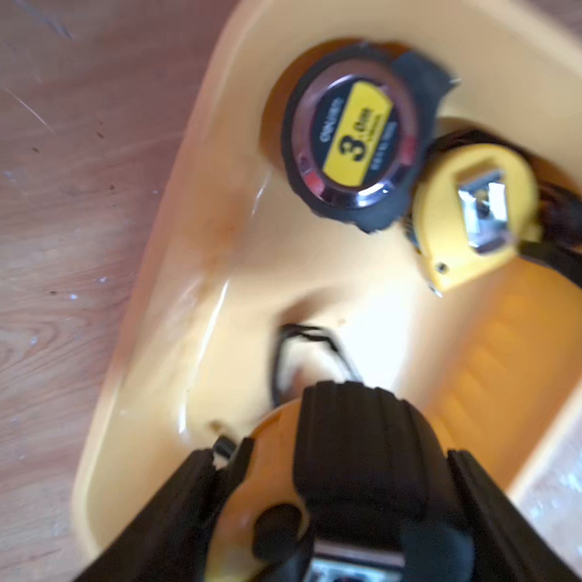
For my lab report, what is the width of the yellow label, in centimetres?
Looks like 1.6cm.
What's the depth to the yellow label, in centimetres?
About 12.1cm.
